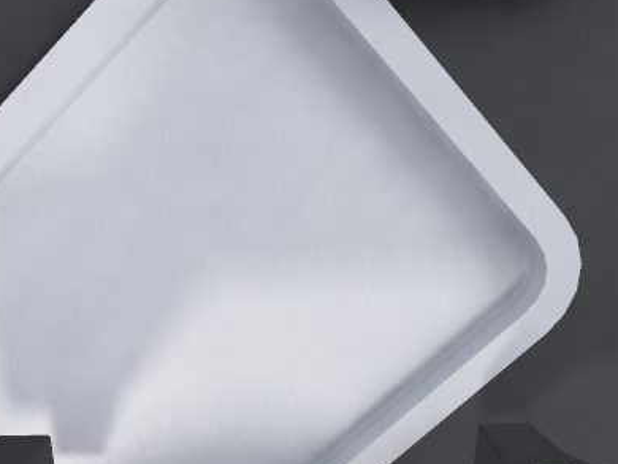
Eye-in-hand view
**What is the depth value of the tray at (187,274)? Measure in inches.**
4.2

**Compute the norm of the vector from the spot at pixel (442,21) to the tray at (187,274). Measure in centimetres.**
6.5

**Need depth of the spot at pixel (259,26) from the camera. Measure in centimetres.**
9.7

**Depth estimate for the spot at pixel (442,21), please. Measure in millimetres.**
103

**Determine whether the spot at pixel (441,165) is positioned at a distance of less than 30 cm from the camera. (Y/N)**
Y

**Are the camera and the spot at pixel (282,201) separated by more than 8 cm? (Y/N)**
Y

